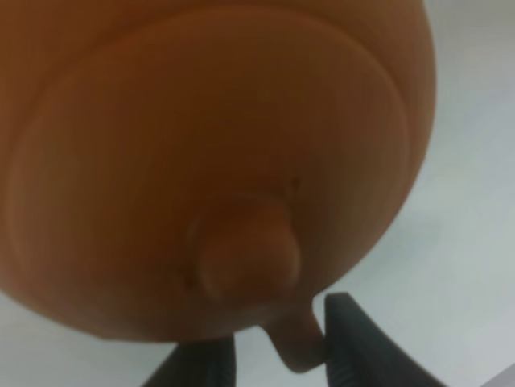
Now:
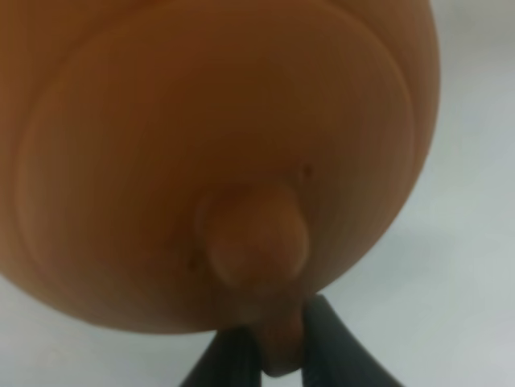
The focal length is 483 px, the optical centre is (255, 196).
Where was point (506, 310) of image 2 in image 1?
[482, 290]
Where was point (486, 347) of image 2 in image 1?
[460, 326]
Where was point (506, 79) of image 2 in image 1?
[500, 53]
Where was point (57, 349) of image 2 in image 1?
[25, 316]
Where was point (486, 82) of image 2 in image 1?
[479, 55]
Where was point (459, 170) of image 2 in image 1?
[445, 146]
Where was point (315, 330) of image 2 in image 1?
on the gripper
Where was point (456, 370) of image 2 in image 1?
[430, 347]
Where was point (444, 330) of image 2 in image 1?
[420, 308]
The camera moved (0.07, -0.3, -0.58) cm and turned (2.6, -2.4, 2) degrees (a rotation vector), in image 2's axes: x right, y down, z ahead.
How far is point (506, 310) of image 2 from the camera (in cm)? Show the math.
In image 1: (482, 290)
Lens distortion: small
Corrected for the turn = (482, 290) rotated by (-2.6, 2.4, -2) degrees = (513, 307)
Shift in x = 513 − 506 = 7 px, too small to triangulate
Depth ≈ 23.6 cm
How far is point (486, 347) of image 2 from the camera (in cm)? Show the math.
In image 1: (460, 326)
Lens distortion: small
Corrected for the turn = (460, 326) rotated by (-2.6, 2.4, -2) degrees = (492, 345)
Shift in x = 492 − 486 = 6 px, too small to triangulate
Depth ≈ 24.9 cm
